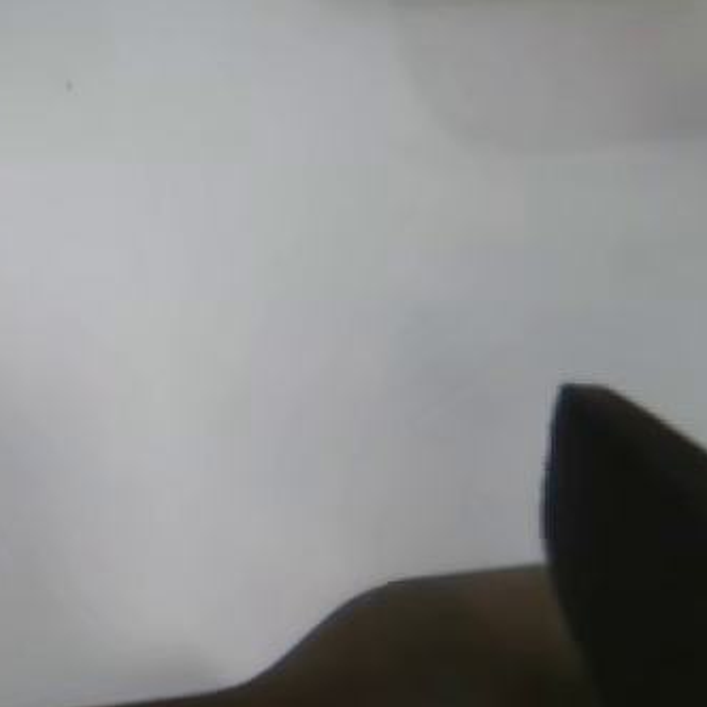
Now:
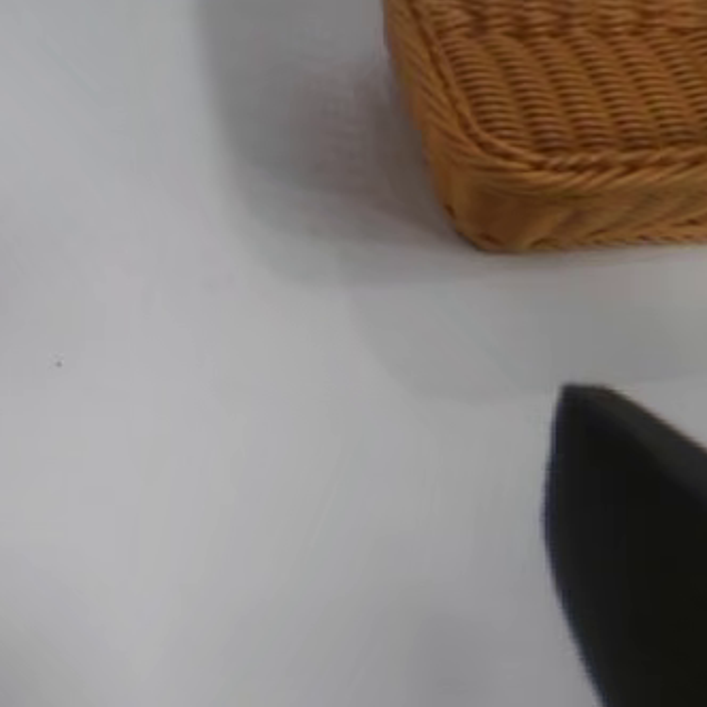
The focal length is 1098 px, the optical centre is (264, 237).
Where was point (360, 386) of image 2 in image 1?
[410, 125]
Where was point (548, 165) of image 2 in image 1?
out of view
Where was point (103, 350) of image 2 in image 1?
[116, 76]
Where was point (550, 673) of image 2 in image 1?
hidden
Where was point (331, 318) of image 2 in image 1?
[379, 41]
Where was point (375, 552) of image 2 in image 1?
[416, 315]
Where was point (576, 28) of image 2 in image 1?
out of view
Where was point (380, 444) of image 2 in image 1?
[428, 193]
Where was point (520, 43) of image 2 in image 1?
out of view
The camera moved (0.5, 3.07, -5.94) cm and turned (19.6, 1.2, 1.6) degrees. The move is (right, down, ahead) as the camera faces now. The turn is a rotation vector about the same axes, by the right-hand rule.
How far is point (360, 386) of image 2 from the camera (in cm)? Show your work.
In image 1: (410, 125)
Lens distortion: small
Without the rotation = (410, 125) rotated by (-19.6, -1.2, -1.6) degrees = (392, 502)
Disparity in y = 502 - 386 = 116 px
Pixels from centre = 502 - 237 = 265 px
Depth = (focal length * move down - pixels from centre * move ahead) / disparity = (1098 * 3.07 - 265 * (-5.94)) / 116 = (3370.86 - (-1574.1)) / 116 = 4944.96 / 116 = 42.6 cm
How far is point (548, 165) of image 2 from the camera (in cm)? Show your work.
In image 1: out of view, so can't triangulate
Depth: about 38.1 cm
